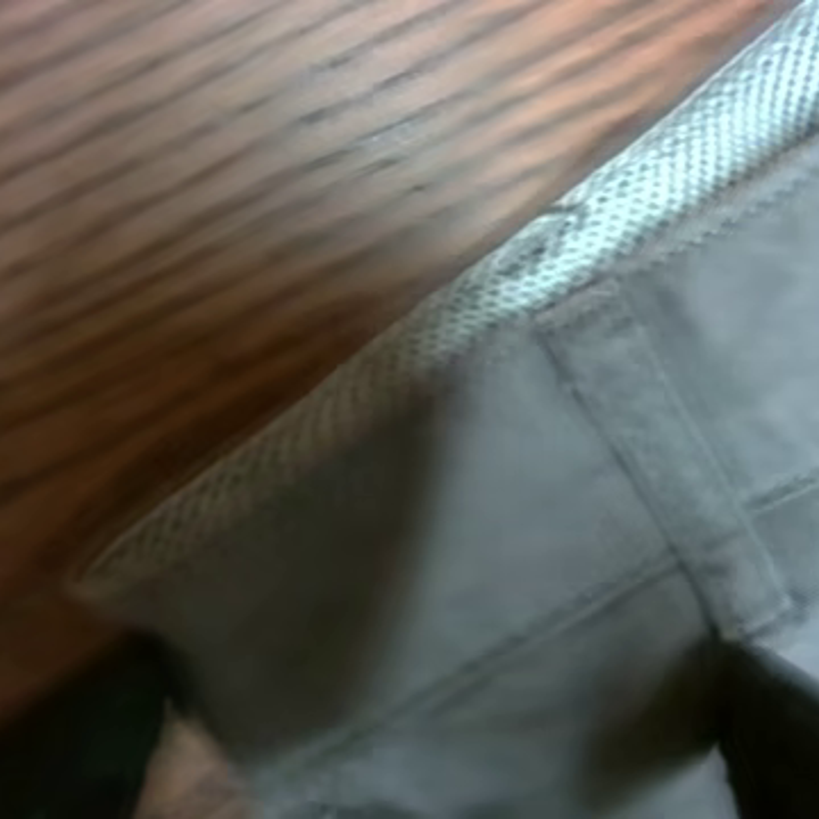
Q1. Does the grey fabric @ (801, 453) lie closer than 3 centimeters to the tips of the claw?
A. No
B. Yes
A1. A.

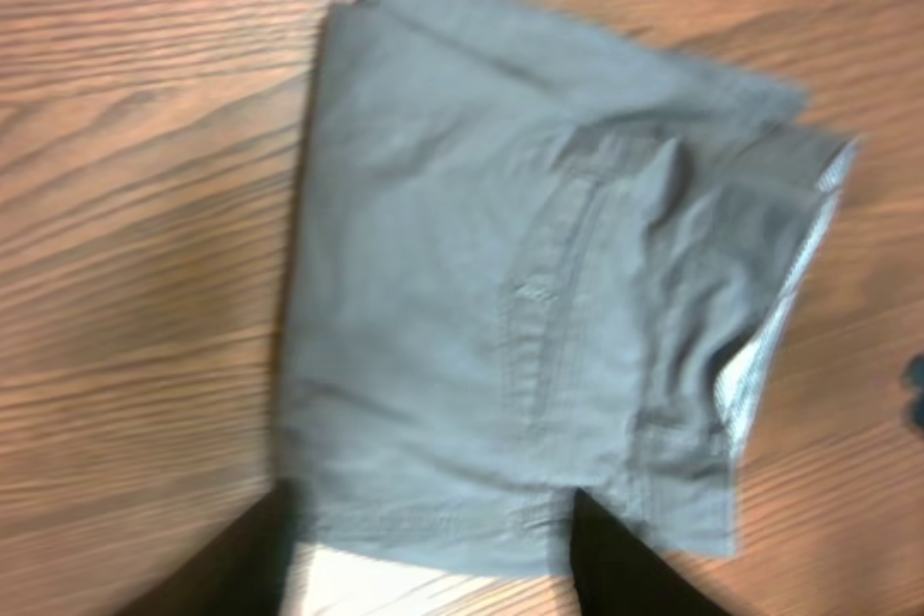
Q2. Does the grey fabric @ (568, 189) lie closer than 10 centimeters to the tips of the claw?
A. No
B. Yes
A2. A.

